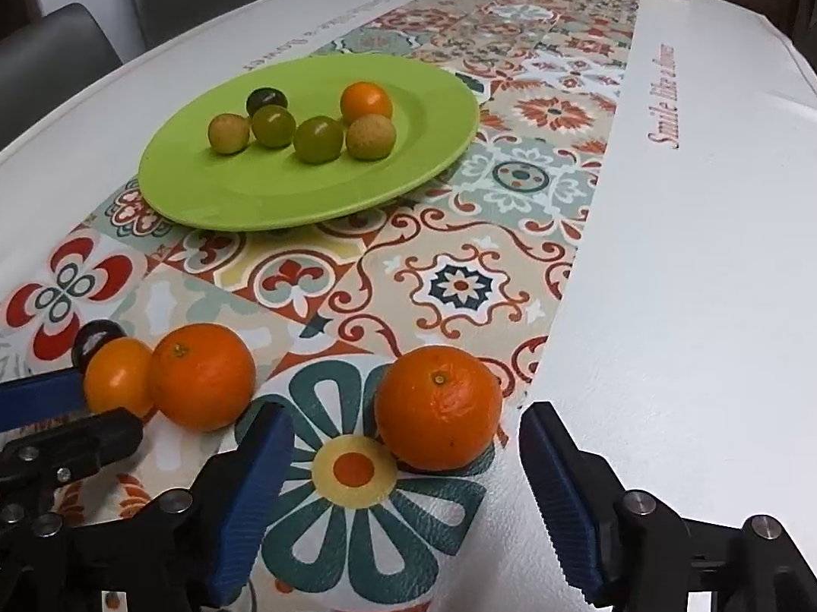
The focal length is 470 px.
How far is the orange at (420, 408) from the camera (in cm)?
14.2
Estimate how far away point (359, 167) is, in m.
0.26
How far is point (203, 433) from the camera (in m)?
0.16
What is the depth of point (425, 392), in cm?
13.2
